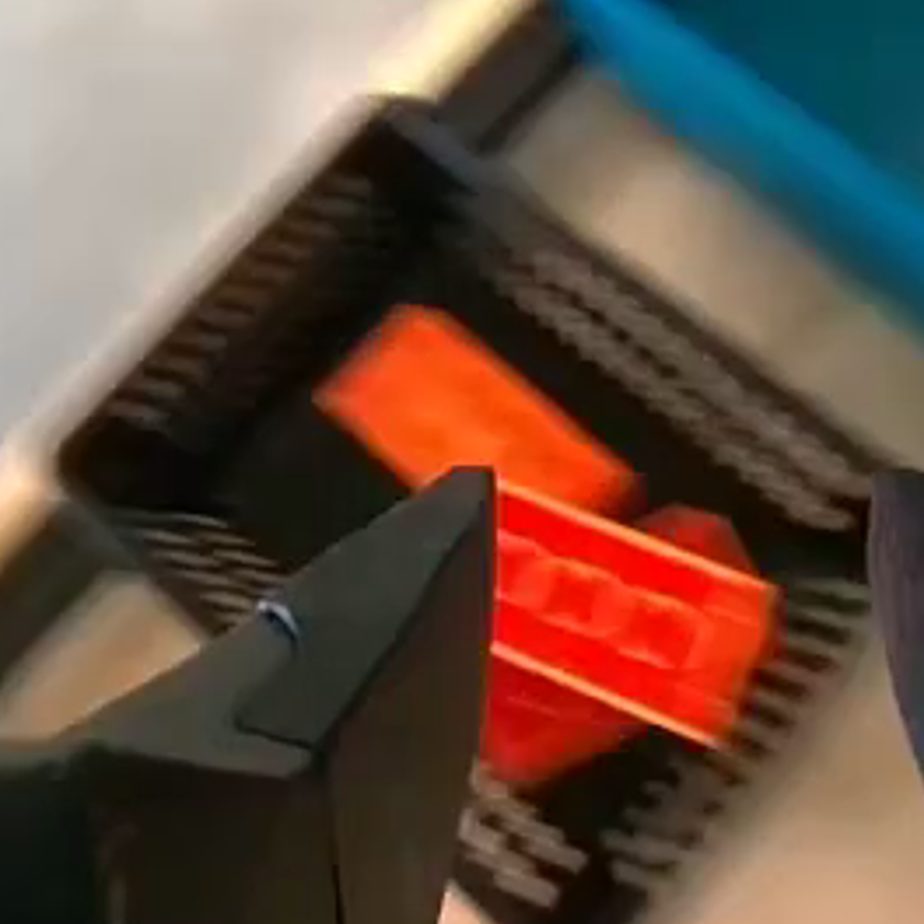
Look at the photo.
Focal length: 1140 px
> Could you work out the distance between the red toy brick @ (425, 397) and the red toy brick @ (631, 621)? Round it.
My estimate is 0.08 m.
